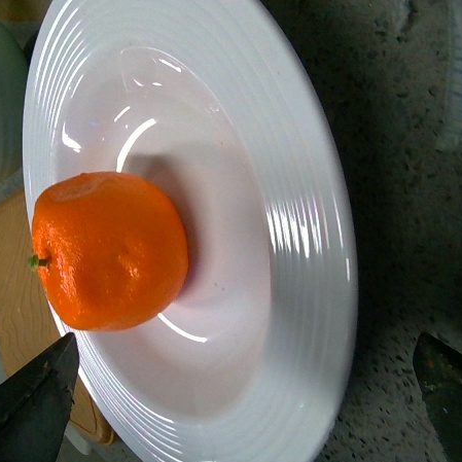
Toward the orange seen at 108,234, the plate seen at 188,97 must move in the image in this vertical direction: down.
Horizontally in the image, the plate seen at 188,97 is, relative to the orange seen at 108,234, to the right.
